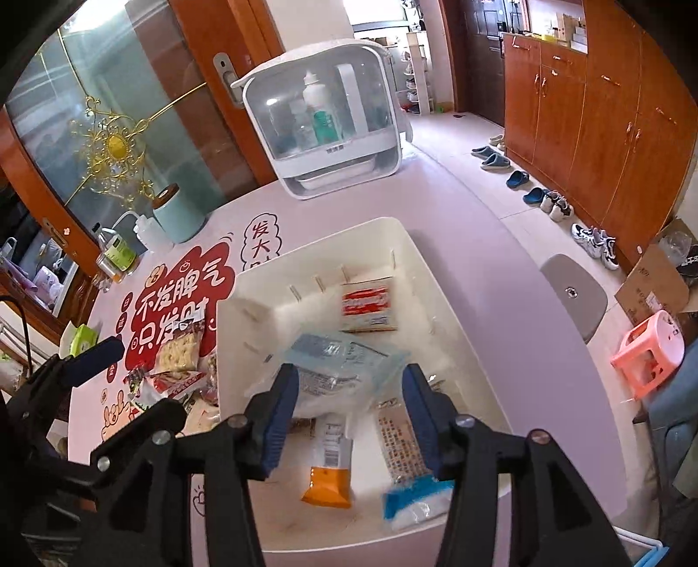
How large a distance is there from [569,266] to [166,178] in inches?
47.37

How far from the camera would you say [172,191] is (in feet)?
1.597

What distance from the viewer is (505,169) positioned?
60.56 inches

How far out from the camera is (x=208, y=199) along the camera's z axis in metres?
0.650

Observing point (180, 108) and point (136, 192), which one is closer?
point (180, 108)

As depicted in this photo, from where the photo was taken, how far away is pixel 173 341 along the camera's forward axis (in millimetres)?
365

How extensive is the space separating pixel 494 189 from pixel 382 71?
1472mm

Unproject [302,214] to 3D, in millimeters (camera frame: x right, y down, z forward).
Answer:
(-93, -166, 495)

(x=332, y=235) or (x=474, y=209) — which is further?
(x=474, y=209)

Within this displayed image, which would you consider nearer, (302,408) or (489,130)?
(302,408)

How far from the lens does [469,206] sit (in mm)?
403

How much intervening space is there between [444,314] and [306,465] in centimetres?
21.5

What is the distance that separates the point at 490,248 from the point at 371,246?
0.180 meters

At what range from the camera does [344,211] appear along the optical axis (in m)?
0.467

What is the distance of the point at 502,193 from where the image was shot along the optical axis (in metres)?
1.404

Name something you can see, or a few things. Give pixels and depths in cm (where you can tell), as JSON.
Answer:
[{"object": "pale blue clear bag", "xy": [344, 366]}, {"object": "pink stool", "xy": [650, 353]}, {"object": "mint canister", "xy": [177, 214], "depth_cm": 51.6}, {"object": "blue-ended packet", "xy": [416, 496]}, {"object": "orange-ended packet", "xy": [330, 470], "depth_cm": 22.8}, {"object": "white bin", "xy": [419, 299]}]

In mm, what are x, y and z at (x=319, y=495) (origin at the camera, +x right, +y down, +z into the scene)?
(-31, 199, 217)

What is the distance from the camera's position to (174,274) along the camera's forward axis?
1.687 ft
